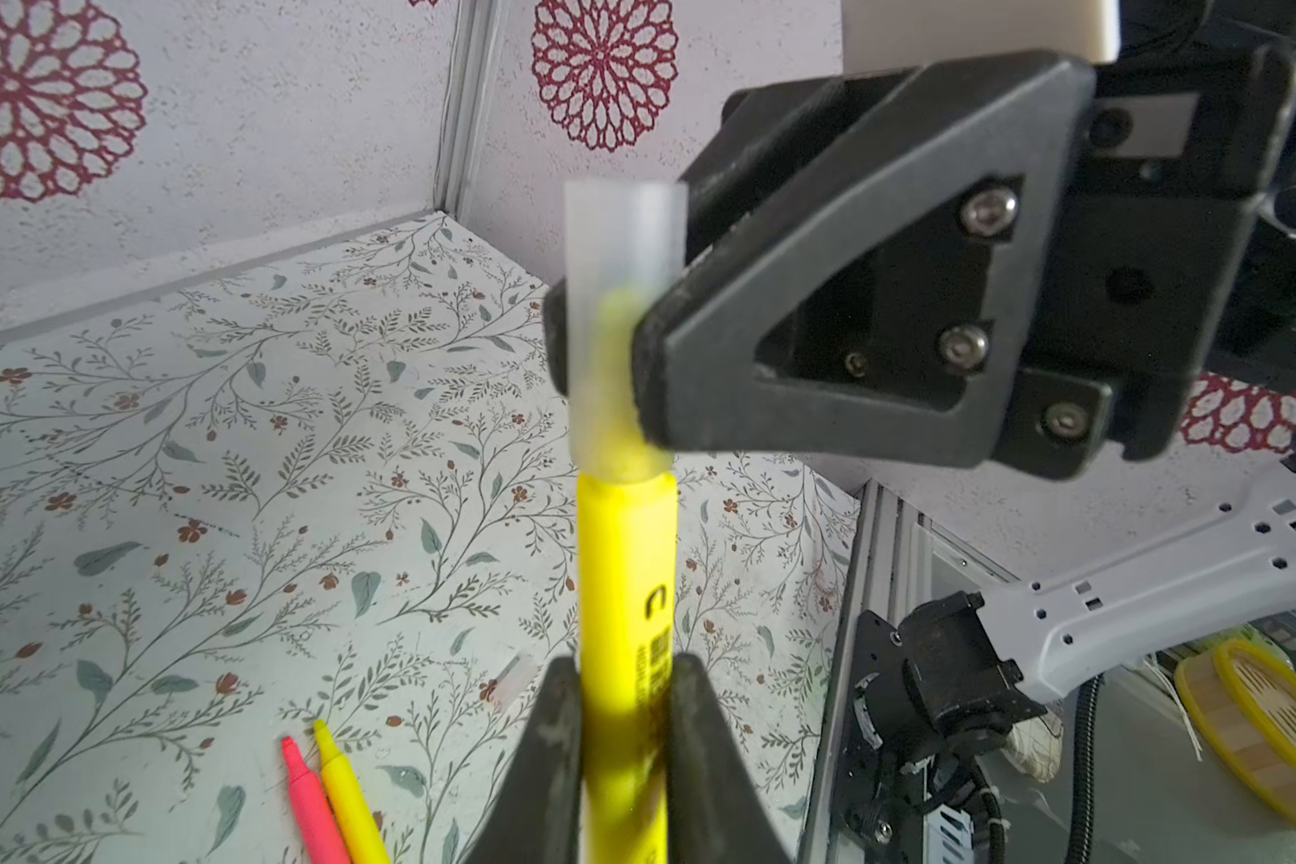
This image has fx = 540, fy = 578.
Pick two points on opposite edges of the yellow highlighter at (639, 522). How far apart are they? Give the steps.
Real size ~ 1.4 cm
Edge pixels: (578, 522), (676, 522)
Apparent size = 676 - 578 = 98 px
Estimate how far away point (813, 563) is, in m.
0.586
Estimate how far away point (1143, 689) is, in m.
0.632
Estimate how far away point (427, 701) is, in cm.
36.6
